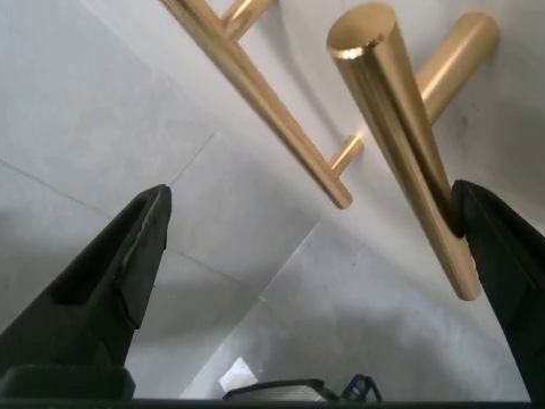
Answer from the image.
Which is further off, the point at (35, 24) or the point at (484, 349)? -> The point at (484, 349)
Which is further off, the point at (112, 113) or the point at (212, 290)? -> The point at (212, 290)
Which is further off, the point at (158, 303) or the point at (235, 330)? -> The point at (235, 330)
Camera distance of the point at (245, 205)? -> Approx. 690 mm
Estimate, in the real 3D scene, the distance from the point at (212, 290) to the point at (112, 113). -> Approx. 408 mm
